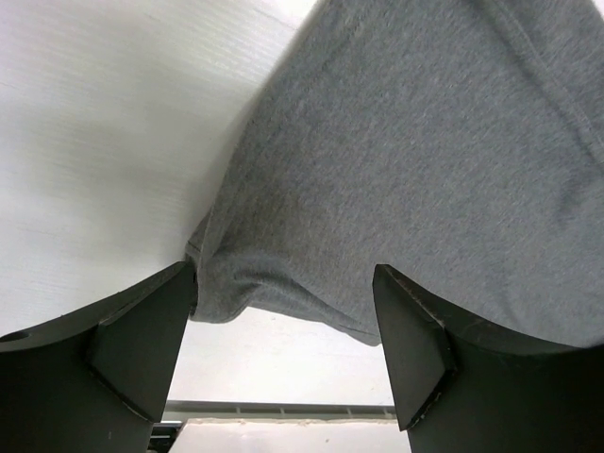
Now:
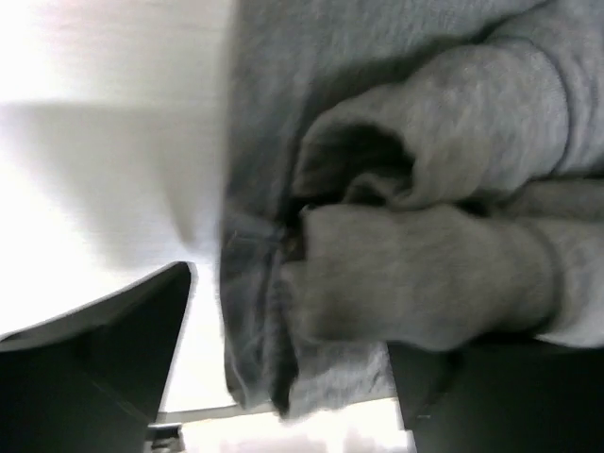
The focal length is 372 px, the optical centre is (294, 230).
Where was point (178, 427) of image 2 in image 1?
[177, 427]
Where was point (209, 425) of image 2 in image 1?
[207, 427]
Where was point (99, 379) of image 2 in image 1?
on the gripper
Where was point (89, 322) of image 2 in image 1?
on the gripper
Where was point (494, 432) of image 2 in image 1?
on the gripper
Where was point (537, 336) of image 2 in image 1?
on the gripper
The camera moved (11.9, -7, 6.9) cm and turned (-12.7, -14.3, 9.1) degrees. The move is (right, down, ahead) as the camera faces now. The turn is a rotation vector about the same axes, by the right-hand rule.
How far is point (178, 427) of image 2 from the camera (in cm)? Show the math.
Match in image 1: (177, 427)
Lens distortion: small
Without the rotation = (177, 427) rotated by (12.7, 14.3, -9.1) degrees = (301, 333)
Disparity in x = 301 − 178 = 123 px
Pixels from centre = 301 − 294 = 7 px
Depth = (focal length × move right − pixels from centre × move ahead) / disparity = (372 × 11.9 − 7 × 6.9) / 123 = (4426.8 − 48.3) / 123 = 4378.5 / 123 = 35.6 cm
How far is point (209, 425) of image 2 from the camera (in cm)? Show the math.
Match in image 1: (207, 427)
Lens distortion: small
Without the rotation = (207, 427) rotated by (12.7, 14.3, -9.1) degrees = (327, 332)
Disparity in x = 327 − 209 = 118 px
Pixels from centre = 327 − 294 = 33 px
Depth = (focal length × move right − pixels from centre × move ahead) / disparity = (372 × 11.9 − 33 × 6.9) / 118 = (4426.8 − 227.7) / 118 = 4199.1 / 118 = 35.6 cm
